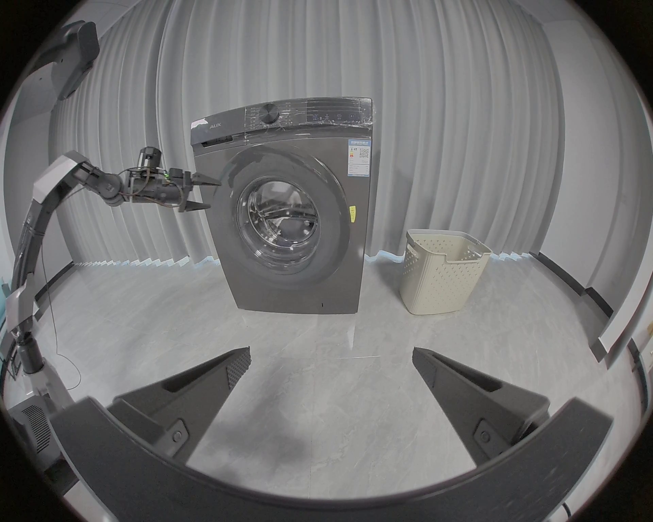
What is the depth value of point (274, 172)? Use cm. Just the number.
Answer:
50.2
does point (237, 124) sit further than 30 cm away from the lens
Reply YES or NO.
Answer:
YES
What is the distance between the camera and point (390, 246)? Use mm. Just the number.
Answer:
1271
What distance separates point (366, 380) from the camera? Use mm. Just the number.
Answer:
534
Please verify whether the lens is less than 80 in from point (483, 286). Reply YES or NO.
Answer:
YES
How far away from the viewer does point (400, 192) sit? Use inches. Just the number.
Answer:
42.1
